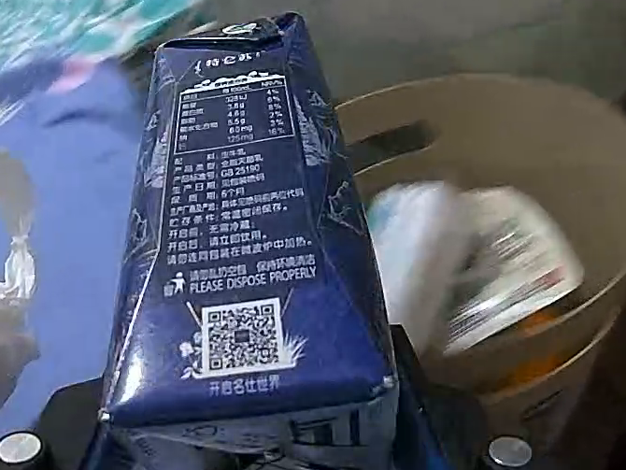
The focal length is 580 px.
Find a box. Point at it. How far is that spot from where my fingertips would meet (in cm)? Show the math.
Where the fingertips would meet: pixel (268, 365), depth ≈ 12.9 cm
Box: pixel (250, 382), depth ≈ 7.8 cm
Ahead = object depth - fingertip depth = 7.8 - 12.9 = -5.1 cm
Right of the fingertips ≈ -0.3 cm
Down from the fingertips ≈ -1.2 cm
Distance = √(ahead² + right² + down²) = √((-5.1)² + (-0.3)² + (-1.2)²) = 5.2 cm
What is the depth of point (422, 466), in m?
0.075
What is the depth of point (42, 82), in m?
0.556
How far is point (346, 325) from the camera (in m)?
0.084
